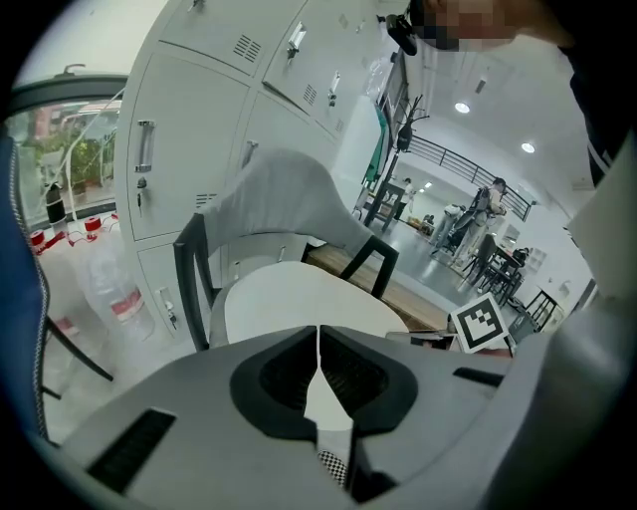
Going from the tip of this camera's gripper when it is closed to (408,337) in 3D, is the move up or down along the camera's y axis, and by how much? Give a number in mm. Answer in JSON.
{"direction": "down", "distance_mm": 85}

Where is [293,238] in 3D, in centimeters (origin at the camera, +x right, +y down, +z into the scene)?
(-14.3, -8.7, 87.7)

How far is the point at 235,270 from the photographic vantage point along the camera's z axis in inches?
23.97

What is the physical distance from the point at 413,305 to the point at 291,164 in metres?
1.211

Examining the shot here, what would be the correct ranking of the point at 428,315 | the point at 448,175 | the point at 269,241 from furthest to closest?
the point at 448,175
the point at 428,315
the point at 269,241

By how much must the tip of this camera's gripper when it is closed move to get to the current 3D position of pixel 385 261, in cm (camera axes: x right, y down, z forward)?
(20.1, -2.8, 32.7)

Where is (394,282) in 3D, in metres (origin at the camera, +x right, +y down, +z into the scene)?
(0.673, 0.255, 1.217)

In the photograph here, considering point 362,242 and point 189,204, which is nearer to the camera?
point 189,204

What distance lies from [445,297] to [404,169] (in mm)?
5539

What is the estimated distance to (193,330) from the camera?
0.623 ft

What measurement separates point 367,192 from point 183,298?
262.0 centimetres

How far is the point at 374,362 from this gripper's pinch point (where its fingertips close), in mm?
54

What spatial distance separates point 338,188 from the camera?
89.3cm

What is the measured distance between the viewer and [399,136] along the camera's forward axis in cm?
119.5

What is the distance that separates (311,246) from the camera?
48.27 inches

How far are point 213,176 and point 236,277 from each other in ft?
1.448

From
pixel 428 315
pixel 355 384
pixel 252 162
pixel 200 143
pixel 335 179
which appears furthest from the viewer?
pixel 428 315

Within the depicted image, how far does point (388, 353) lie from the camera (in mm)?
65

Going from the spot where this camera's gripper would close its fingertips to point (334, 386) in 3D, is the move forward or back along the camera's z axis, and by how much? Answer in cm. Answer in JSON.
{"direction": "back", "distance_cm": 2.3}

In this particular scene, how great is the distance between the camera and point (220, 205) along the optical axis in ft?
0.967

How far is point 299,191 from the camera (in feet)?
1.586

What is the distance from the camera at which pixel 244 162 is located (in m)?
0.400

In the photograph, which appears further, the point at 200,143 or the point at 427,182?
the point at 427,182

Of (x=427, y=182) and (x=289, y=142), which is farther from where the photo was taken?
(x=427, y=182)

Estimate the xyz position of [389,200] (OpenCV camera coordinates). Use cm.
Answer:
(118.1, -86.1, 225.4)

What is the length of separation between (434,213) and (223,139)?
6400 mm

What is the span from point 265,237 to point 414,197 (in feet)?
19.865
